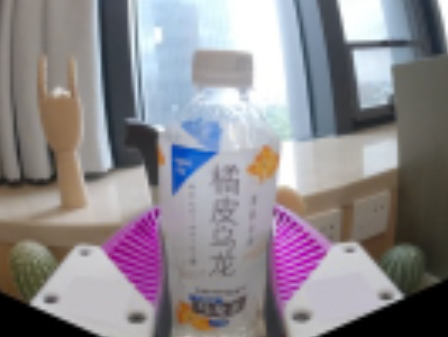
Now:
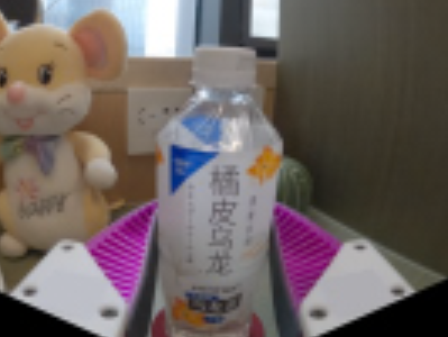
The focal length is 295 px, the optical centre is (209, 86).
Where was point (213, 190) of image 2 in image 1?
moved
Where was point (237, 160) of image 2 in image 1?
moved
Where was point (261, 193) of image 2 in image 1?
moved
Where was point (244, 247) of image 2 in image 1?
moved
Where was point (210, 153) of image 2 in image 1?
moved
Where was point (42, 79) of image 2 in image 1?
hidden
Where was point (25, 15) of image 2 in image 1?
hidden
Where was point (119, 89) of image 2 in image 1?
hidden
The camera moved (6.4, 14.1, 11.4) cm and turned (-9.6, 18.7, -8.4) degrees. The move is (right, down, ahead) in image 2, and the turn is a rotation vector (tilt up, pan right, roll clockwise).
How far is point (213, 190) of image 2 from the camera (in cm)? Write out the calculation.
Same point in image 1: it moved, so can't triangulate
Depth ≈ 12.4 cm
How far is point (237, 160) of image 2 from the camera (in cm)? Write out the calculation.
Same point in image 1: it moved, so can't triangulate
Depth ≈ 12.3 cm
